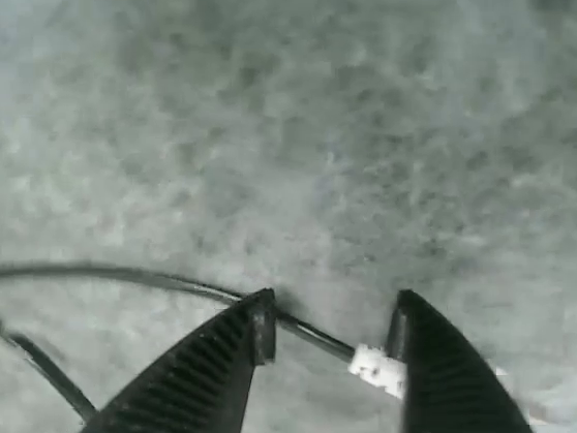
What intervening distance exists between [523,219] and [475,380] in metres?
0.042

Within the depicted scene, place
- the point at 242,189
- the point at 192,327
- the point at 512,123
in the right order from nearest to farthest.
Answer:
the point at 512,123 → the point at 242,189 → the point at 192,327

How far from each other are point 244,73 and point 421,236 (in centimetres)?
5.8

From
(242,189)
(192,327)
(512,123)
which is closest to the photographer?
(512,123)

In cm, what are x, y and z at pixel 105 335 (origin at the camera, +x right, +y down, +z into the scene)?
(-6.0, 3.9, 15.5)

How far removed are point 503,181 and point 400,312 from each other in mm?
40

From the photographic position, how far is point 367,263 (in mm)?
123

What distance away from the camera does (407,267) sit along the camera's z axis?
12.1 cm

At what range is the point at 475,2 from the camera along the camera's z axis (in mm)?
93

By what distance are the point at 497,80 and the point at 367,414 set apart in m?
0.105

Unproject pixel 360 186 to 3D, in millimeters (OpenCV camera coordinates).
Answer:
(18, -7, 114)

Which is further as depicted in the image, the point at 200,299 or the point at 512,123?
the point at 200,299

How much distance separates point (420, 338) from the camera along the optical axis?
0.103 m

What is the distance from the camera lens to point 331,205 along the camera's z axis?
0.388ft

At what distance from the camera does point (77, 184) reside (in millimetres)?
132

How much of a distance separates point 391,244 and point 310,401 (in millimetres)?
63

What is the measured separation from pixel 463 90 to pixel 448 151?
14 mm

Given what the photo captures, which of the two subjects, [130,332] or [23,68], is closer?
[23,68]

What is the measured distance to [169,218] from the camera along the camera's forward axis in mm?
131

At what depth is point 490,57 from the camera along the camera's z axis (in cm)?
9.6

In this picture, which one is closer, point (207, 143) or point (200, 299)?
point (207, 143)

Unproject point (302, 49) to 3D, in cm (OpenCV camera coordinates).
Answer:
(0.3, -3.7, 10.4)

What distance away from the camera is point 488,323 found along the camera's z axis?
12.3cm
